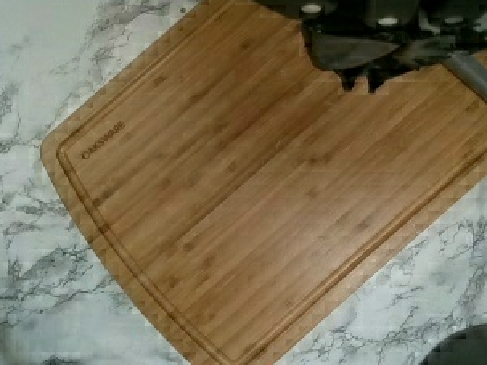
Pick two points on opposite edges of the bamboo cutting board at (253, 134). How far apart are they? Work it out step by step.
Actual size ~ 29.5 cm
Opposite edges: (165, 34), (374, 272)
Size in pixels = sqrt((374 - 165)**2 + (272 - 34)**2) = 317 px
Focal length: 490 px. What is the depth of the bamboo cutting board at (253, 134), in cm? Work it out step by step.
Depth = focal length * actual size / size in pixels = 490 * 29.5 / 317 = 45.6 cm
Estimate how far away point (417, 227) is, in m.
0.43
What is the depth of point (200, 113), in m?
0.46
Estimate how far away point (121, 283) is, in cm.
45.3
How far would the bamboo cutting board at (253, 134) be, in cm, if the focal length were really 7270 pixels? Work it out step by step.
Depth = focal length * actual size / size in pixels = 7270 * 29.5 / 317 = 676.5 cm
